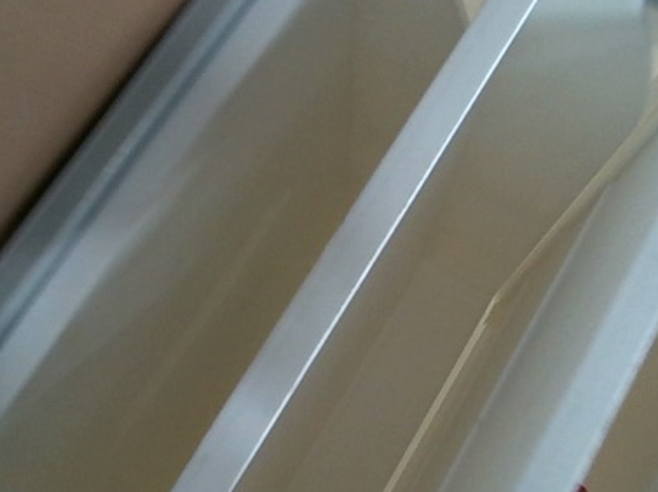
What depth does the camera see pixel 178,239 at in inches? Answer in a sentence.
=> The photo places pixel 178,239 at a depth of 8.7 inches.
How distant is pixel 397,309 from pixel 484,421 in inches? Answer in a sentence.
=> The Euclidean distance from pixel 484,421 to pixel 397,309 measures 8.3 inches.
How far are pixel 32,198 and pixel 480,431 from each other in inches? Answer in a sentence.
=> Measured in 3D, the distance from pixel 32,198 to pixel 480,431 is 5.7 inches.
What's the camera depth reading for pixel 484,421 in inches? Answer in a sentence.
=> In camera coordinates, pixel 484,421 has a depth of 7.8 inches.
